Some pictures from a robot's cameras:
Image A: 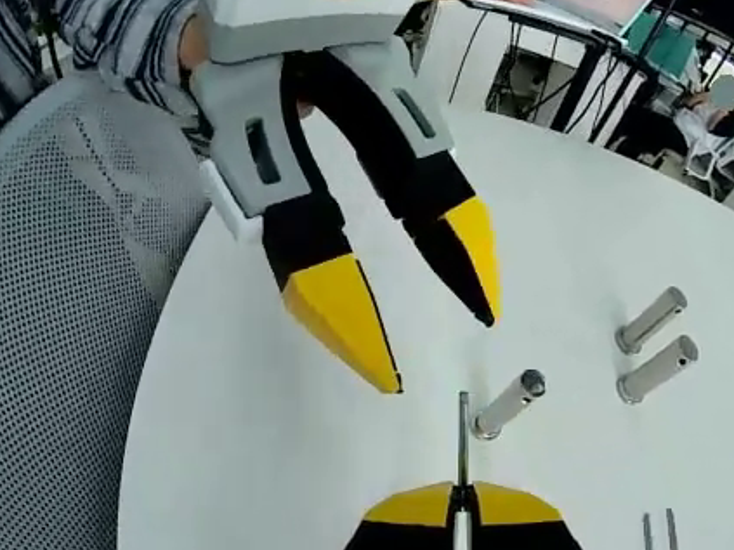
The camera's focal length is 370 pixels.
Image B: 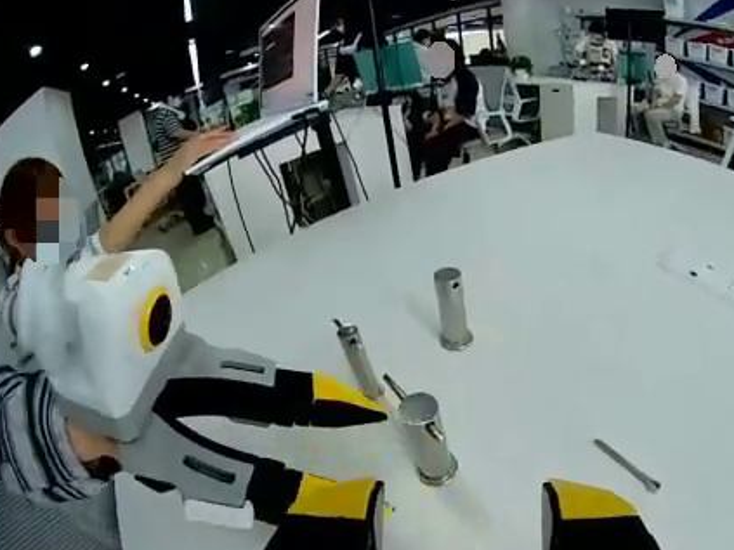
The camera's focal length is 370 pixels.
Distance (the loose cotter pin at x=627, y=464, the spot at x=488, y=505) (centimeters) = 9.0
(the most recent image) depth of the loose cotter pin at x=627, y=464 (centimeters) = 15.4
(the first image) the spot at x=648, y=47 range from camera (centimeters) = 98.1
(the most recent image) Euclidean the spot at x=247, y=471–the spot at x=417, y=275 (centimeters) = 28.3
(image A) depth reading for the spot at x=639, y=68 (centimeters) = 110.5
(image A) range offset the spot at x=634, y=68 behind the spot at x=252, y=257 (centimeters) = 86.6
